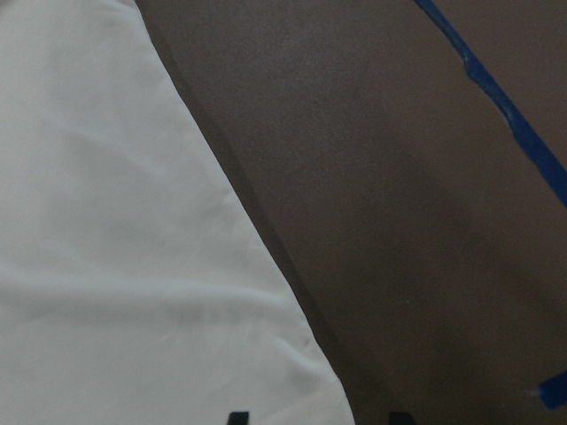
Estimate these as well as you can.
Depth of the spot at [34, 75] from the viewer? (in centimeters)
25.3 centimetres

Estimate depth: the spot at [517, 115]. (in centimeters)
19.8 centimetres

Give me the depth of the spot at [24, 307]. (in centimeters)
20.7 centimetres

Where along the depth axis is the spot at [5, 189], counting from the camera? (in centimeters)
23.1 centimetres

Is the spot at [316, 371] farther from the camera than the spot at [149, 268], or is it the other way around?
the spot at [149, 268]

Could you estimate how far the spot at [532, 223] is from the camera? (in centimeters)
18.2 centimetres

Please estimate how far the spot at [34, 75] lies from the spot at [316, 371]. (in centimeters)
24.0 centimetres

